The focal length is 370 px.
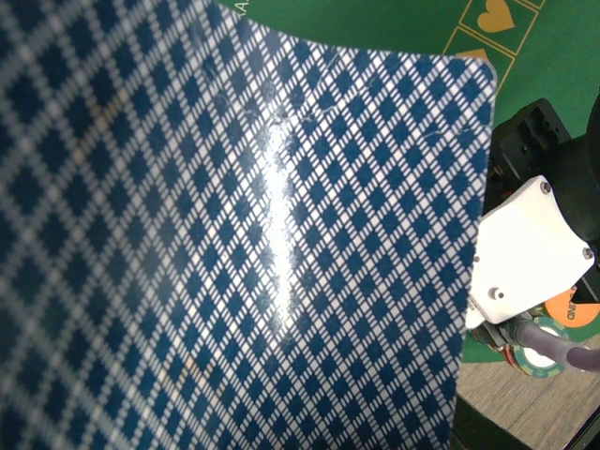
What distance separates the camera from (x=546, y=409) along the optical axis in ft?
0.960

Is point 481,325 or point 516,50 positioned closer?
point 481,325

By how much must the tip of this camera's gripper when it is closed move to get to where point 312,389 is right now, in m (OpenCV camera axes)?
(0.001, -0.012, -0.043)

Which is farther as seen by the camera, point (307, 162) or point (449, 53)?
point (449, 53)

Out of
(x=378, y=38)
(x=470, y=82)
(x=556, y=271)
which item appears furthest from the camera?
(x=378, y=38)

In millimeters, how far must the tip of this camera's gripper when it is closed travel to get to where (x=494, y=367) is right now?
261

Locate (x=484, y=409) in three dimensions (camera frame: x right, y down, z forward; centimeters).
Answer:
(14.4, 14.5, 29.1)

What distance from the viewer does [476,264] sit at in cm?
16.2

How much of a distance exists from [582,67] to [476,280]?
0.860ft

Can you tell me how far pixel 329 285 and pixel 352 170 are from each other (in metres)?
0.017

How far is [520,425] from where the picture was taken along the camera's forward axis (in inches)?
11.47

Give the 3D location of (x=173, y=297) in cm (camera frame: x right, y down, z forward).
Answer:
(-1.8, 1.0, 5.1)

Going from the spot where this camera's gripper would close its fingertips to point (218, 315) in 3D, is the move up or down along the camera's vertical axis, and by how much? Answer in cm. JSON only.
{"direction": "up", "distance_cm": 2.2}

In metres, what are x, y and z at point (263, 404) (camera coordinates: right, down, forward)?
(-0.006, 0.025, 0.052)

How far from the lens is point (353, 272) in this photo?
0.052m

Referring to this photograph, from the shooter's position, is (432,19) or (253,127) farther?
(432,19)

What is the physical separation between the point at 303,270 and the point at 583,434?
37.3cm

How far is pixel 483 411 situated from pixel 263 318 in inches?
12.26

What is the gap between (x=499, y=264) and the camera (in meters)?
0.164

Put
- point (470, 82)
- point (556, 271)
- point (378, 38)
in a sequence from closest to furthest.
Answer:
point (470, 82) → point (556, 271) → point (378, 38)

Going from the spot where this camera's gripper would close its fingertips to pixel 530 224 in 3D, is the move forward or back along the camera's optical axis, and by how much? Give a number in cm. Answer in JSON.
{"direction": "forward", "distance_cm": 7.3}

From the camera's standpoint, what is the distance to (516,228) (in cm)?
16.6

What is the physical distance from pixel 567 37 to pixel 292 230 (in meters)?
0.372

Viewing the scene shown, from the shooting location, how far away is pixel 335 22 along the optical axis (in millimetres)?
296

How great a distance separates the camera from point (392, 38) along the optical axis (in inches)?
11.71

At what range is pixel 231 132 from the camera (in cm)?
5.2

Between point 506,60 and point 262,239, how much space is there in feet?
1.098
